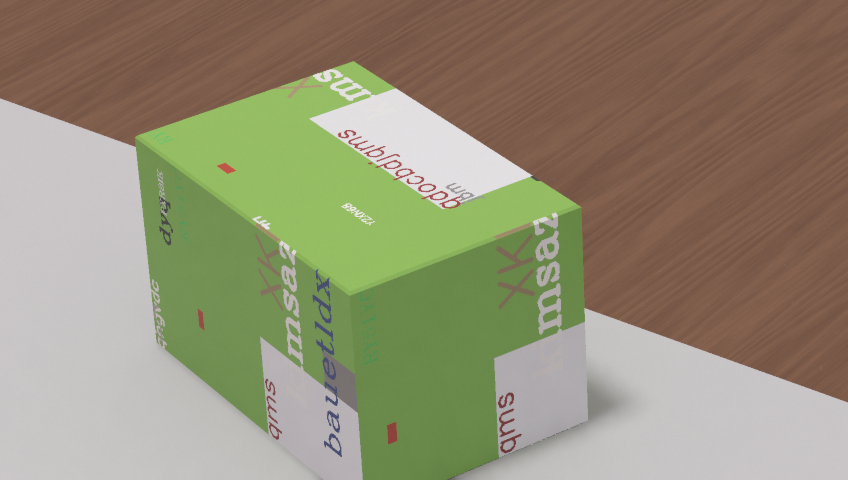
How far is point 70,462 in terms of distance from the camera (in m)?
0.930

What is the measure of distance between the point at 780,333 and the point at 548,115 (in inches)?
17.72

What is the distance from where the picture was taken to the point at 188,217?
0.934 metres

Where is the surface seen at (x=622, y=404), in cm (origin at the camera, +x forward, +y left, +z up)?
(94.1, -5.6, -4.7)

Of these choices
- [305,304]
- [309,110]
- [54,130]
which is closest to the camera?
[305,304]

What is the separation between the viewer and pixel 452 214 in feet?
2.946

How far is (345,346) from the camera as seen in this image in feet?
2.875

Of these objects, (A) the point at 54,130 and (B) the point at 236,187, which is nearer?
(B) the point at 236,187

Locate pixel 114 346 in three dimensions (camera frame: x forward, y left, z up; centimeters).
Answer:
(98.3, 9.2, -3.2)

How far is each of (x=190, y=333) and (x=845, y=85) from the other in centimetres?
226.1

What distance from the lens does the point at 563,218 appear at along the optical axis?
0.897 m

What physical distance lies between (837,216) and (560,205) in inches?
81.61

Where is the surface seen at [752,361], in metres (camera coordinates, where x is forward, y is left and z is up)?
(2.743, -0.271, -0.100)

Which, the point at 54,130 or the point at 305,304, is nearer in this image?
the point at 305,304

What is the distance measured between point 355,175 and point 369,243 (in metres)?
0.039

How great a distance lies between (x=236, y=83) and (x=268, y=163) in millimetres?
2313

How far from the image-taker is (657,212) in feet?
9.740

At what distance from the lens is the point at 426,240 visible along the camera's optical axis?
886 mm

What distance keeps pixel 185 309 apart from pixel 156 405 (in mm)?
29

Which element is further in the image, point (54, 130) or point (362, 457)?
point (54, 130)

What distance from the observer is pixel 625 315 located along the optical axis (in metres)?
2.817

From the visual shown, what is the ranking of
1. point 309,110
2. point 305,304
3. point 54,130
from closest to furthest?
point 305,304
point 309,110
point 54,130

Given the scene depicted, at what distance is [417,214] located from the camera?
0.899 meters
